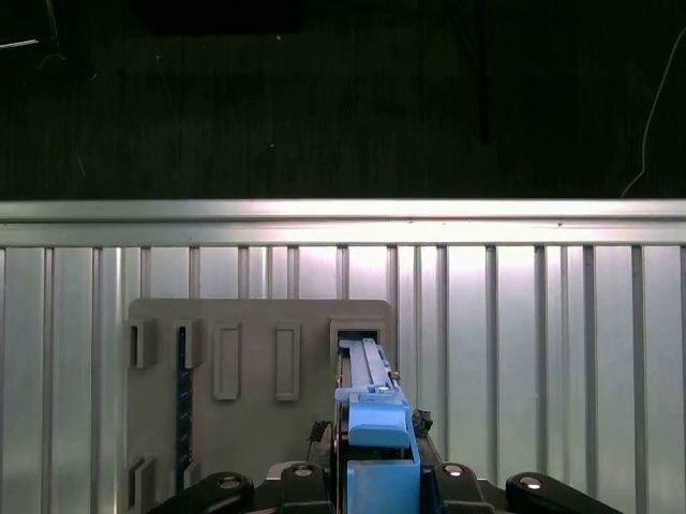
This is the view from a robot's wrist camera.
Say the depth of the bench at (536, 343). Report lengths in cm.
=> about 33.8 centimetres
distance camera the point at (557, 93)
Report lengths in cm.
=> about 115.2 centimetres
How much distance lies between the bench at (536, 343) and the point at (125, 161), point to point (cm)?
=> about 113.5 centimetres
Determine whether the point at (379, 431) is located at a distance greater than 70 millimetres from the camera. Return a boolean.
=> true
